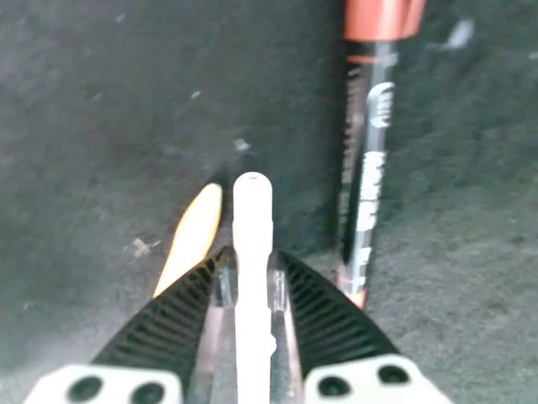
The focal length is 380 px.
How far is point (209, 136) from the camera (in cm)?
12.0
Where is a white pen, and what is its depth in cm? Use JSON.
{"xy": [253, 206], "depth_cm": 13.0}
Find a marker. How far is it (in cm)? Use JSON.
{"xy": [368, 167], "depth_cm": 11.4}
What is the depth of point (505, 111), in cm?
11.4
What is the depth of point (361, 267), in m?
0.129
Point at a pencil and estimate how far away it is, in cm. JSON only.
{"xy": [192, 237], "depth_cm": 13.0}
